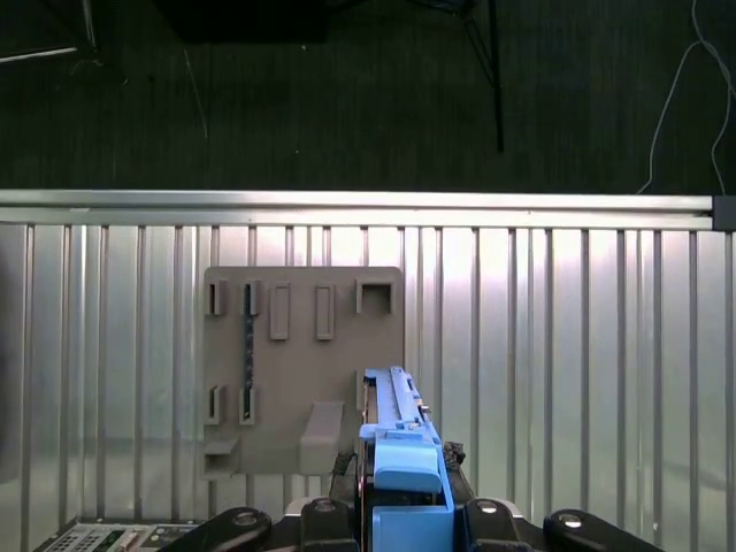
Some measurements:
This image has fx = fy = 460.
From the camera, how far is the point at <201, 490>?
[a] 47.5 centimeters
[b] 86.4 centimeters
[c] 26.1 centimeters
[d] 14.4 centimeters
a
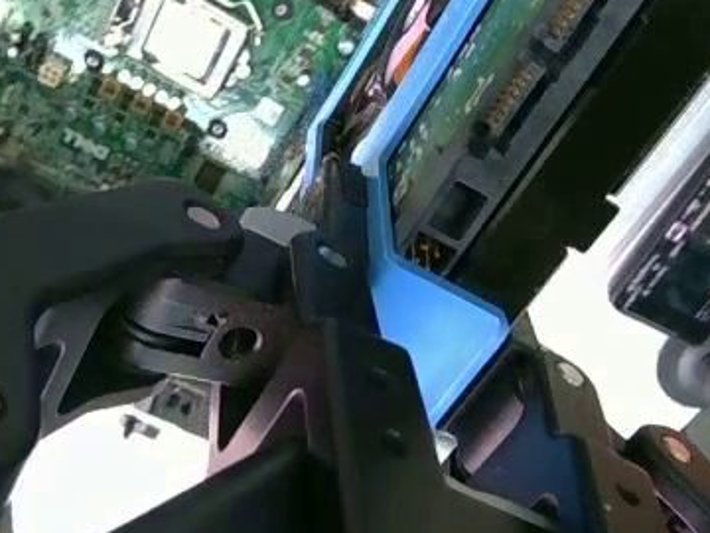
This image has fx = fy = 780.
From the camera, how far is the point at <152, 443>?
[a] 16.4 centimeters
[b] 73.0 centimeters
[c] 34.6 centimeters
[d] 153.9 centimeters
c
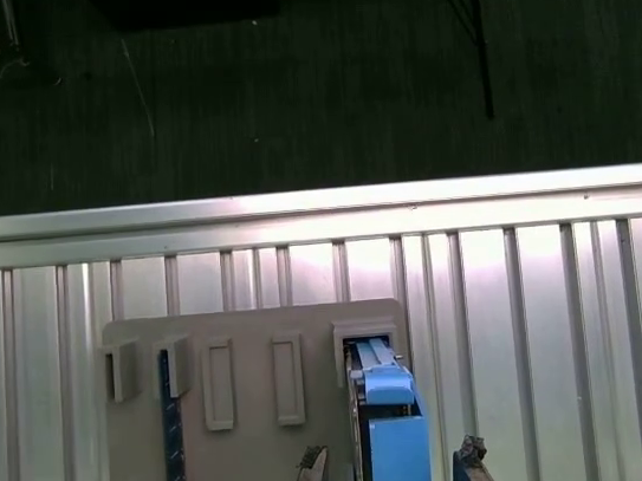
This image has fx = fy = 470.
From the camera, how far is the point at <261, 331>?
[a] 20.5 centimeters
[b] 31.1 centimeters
b
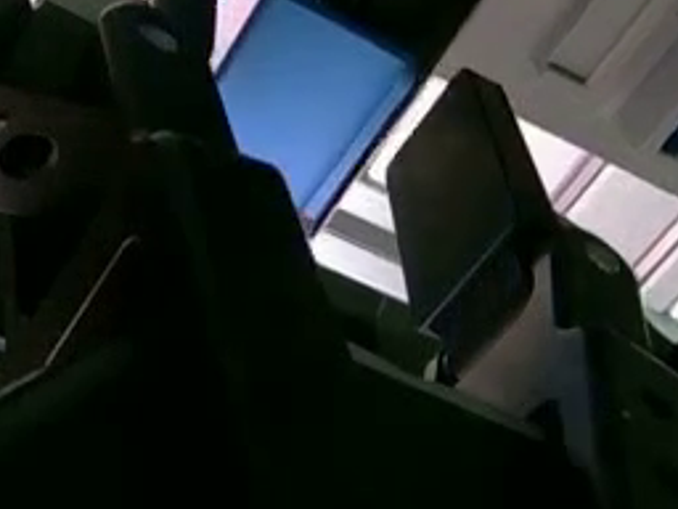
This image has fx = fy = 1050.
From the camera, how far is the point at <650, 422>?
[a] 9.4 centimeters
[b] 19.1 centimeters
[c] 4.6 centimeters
a
